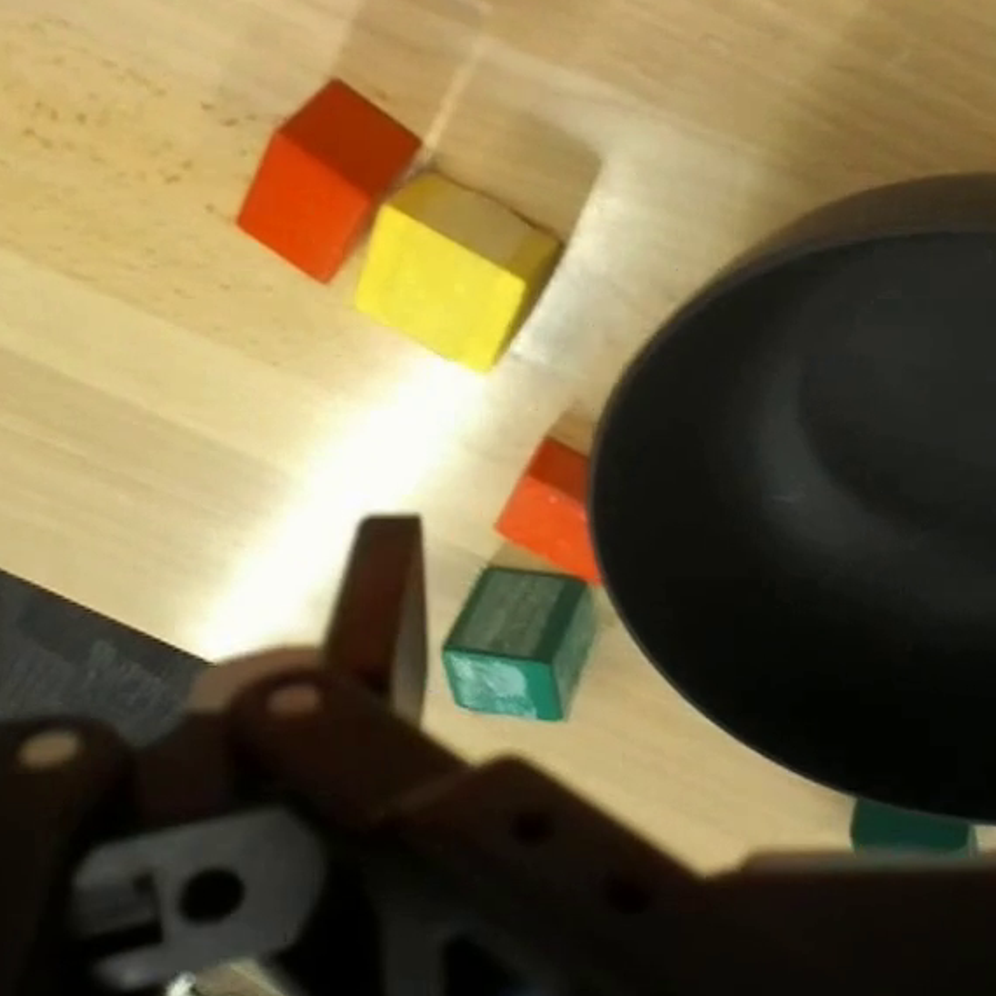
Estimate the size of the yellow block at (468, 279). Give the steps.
True size: about 4.2 cm
Endpoints: (375, 227), (526, 311)
Size in pixels = sqrt((526 - 375)^2 + (311 - 227)^2) = 173 px
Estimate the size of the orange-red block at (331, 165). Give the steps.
True size: about 4.4 cm
Endpoints: (273, 251), (373, 105)
Size in pixels = sqrt((373 - 273)^2 + (251 - 105)^2) = 177 px
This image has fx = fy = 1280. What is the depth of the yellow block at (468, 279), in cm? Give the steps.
Depth = focal length * true size / size in pixels = 1280 * 4.2 / 173 = 31.1 cm
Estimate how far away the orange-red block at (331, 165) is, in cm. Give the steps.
Depth = focal length * true size / size in pixels = 1280 * 4.4 / 177 = 31.8 cm
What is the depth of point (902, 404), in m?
0.331
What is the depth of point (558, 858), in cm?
8.6
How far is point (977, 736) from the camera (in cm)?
33.9
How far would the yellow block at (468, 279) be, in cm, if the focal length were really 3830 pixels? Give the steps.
Depth = focal length * true size / size in pixels = 3830 * 4.2 / 173 = 93.0 cm
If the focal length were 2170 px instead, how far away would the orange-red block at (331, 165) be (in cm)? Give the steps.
Depth = focal length * true size / size in pixels = 2170 * 4.4 / 177 = 53.9 cm
